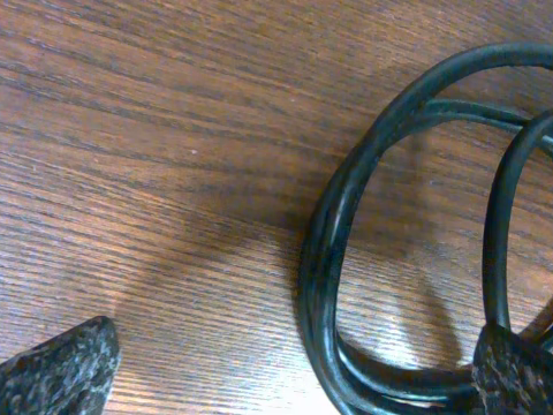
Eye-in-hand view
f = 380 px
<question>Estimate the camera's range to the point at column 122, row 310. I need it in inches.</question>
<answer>approximately 4 inches</answer>
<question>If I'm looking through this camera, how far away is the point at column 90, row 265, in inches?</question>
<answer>approximately 4 inches</answer>
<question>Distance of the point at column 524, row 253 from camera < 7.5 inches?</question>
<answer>yes</answer>
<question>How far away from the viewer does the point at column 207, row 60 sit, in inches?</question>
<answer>approximately 4 inches</answer>
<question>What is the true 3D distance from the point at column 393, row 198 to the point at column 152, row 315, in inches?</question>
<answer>approximately 3 inches</answer>
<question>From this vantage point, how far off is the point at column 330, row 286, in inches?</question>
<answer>approximately 4 inches</answer>
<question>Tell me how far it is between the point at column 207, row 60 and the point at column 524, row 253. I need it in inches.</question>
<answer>approximately 5 inches</answer>
